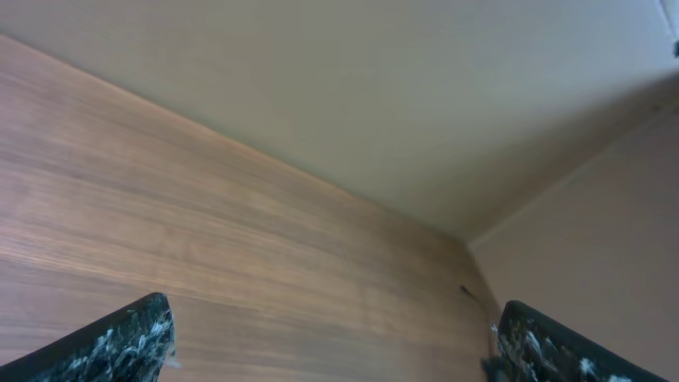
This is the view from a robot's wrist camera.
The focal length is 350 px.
(1) How far apart are the spot at (183, 352) and the spot at (454, 152) in real space, point to point?
Solution: Around 0.751 meters.
(2) Let me know the depth of the spot at (313, 263).
Solution: The camera is 0.645 meters from the spot at (313, 263).
(3) camera to the spot at (126, 342) distance pls
Solution: About 0.076 meters.
(4) Find the distance between the spot at (313, 263) and the spot at (24, 325).
Solution: ~0.405 meters
(5) For this photo, is the spot at (24, 325) or the spot at (183, 352) closer to the camera?
Solution: The nearer one is the spot at (24, 325).
